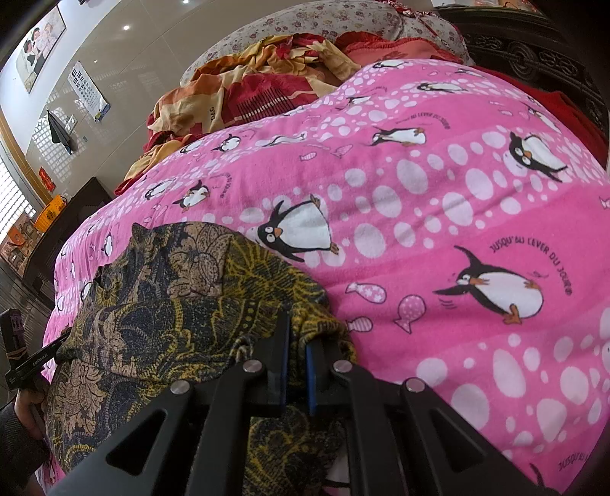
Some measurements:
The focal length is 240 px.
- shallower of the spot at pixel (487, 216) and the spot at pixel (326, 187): the spot at pixel (487, 216)
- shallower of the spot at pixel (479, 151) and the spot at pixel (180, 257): the spot at pixel (479, 151)
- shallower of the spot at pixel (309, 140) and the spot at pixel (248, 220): the spot at pixel (248, 220)
